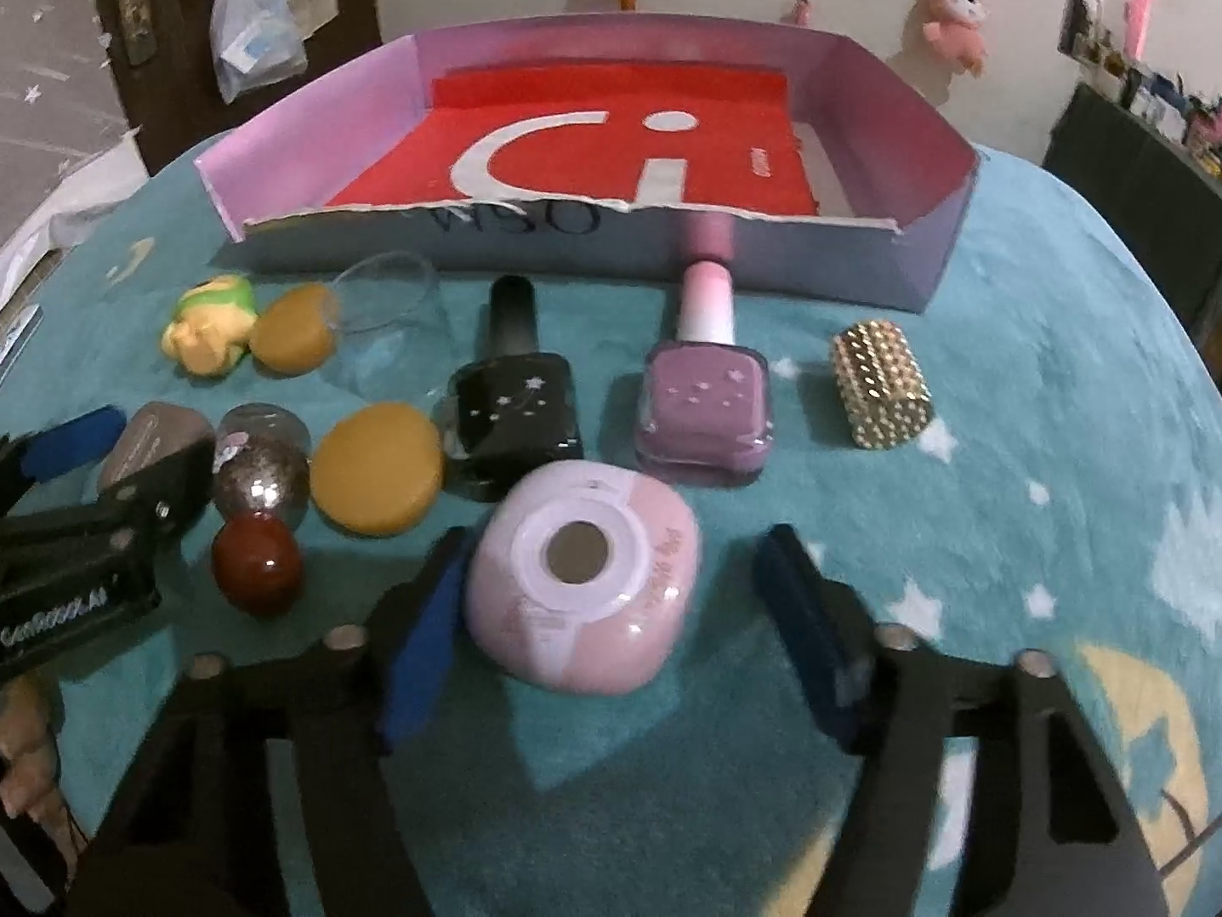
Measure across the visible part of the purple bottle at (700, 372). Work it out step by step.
Real span ≈ 3.2 cm
Edges: (646, 364), (767, 382)
Span in the image = √((767 - 646)² + (382 - 364)²) = 122 px
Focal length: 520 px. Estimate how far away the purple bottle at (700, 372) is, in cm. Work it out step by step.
Distance from the camera = focal length · real span / span in the image = 520 · 3.2 / 122 = 13.6 cm
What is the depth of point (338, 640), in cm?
7.1
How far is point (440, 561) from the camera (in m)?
0.099
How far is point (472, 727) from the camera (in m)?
0.096
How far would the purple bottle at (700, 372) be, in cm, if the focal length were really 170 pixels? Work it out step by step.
Distance from the camera = focal length · real span / span in the image = 170 · 3.2 / 122 = 4.5 cm
